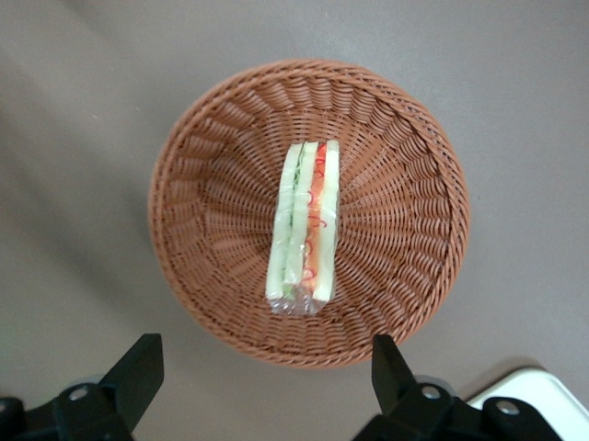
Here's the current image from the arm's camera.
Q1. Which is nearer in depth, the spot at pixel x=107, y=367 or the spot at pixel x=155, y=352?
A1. spot at pixel x=155, y=352

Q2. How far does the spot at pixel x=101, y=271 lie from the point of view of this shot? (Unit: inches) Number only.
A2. 16.4

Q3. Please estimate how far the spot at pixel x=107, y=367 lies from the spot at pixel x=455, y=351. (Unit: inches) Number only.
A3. 16.9

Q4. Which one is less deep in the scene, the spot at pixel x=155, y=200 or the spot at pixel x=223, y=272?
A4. spot at pixel x=155, y=200

